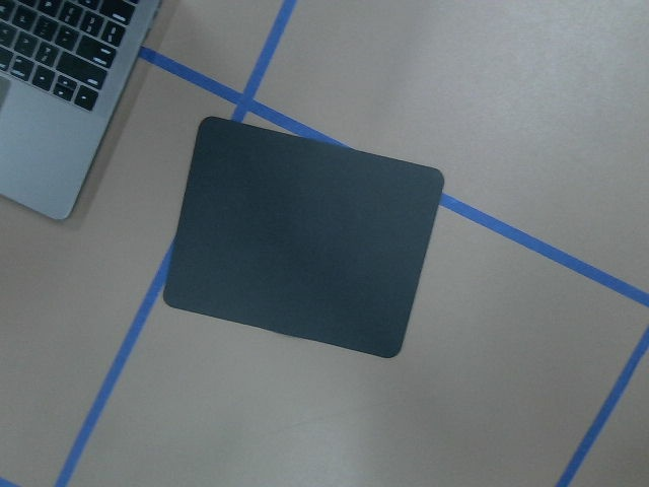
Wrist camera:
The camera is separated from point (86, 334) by 16 inches.
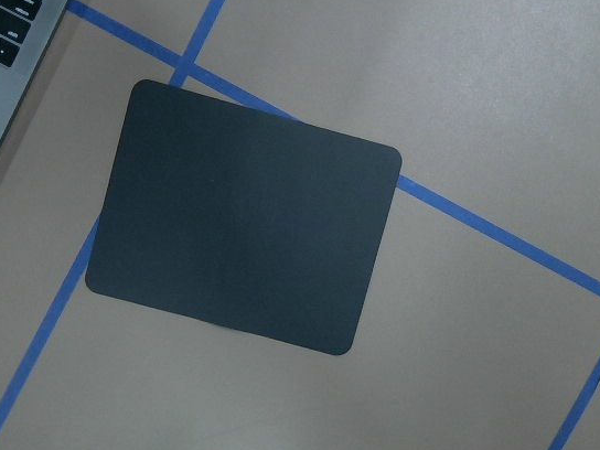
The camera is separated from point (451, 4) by 15 inches.
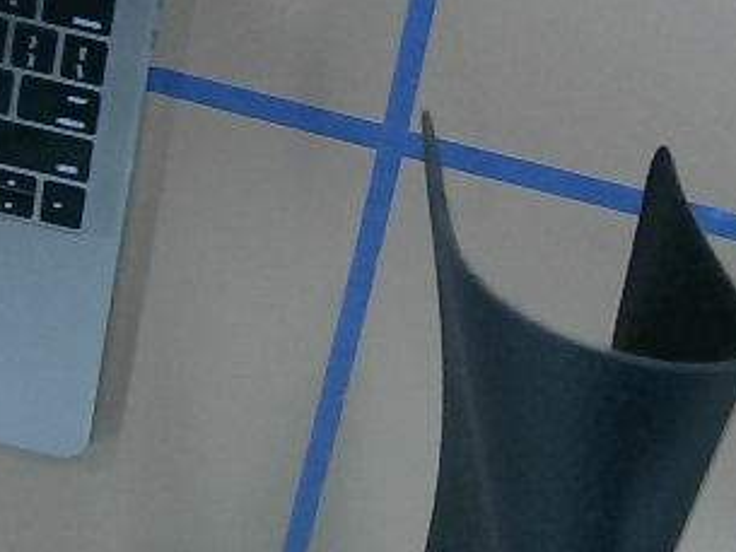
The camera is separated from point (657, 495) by 5 inches.
